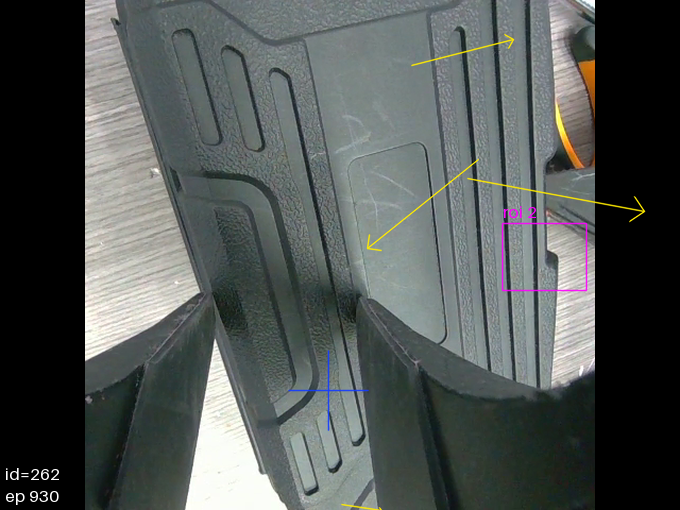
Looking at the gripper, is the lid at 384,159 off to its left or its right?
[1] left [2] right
[2] right
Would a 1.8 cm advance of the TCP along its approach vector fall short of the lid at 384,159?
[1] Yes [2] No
[1] Yes
